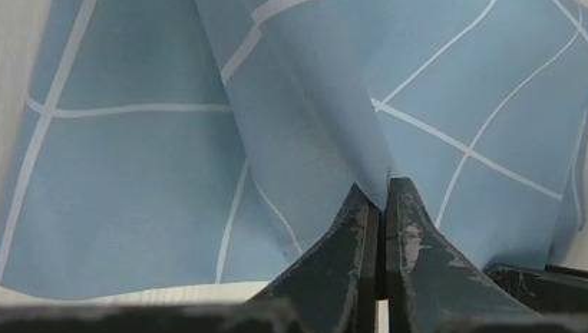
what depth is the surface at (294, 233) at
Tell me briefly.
The surface at (294, 233) has a depth from the camera of 26.2 centimetres.

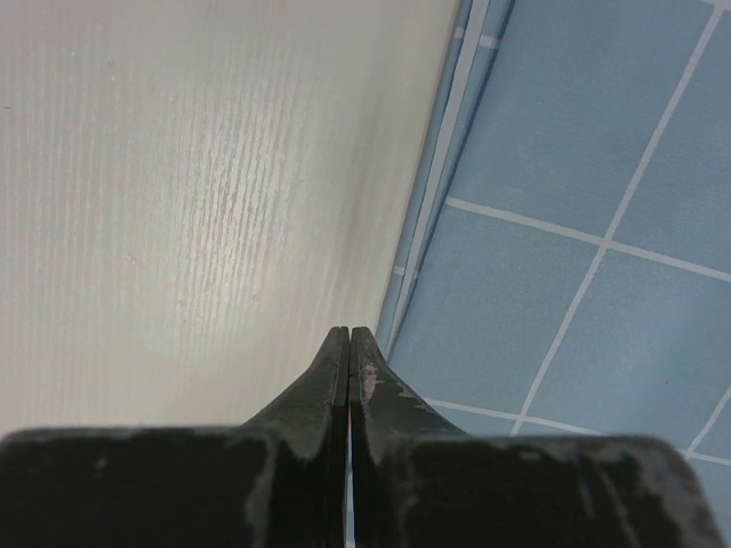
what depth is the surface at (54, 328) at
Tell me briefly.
The surface at (54, 328) has a depth from the camera of 19.1 centimetres.

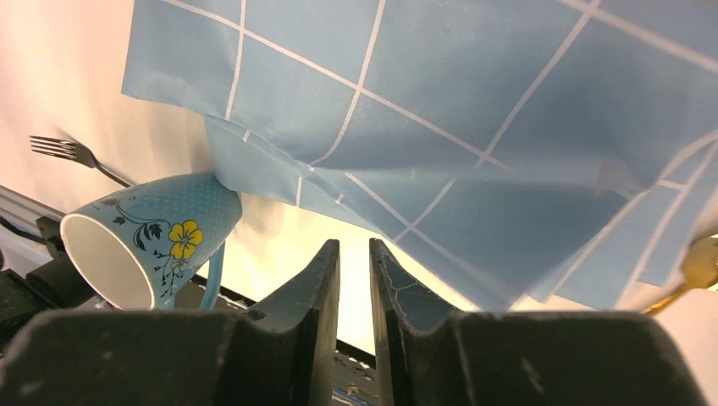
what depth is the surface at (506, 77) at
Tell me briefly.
The surface at (506, 77) has a depth from the camera of 17.2 centimetres.

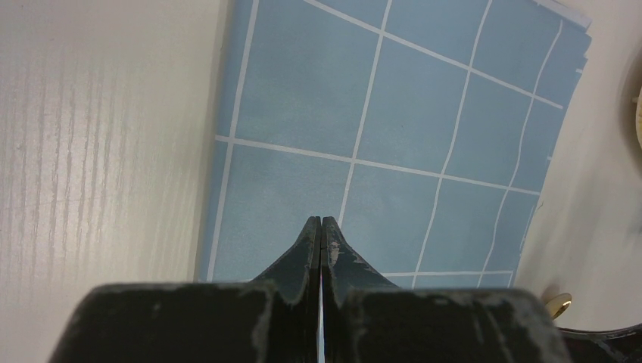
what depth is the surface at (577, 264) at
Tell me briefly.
The surface at (577, 264) has a depth from the camera of 38.1 centimetres.

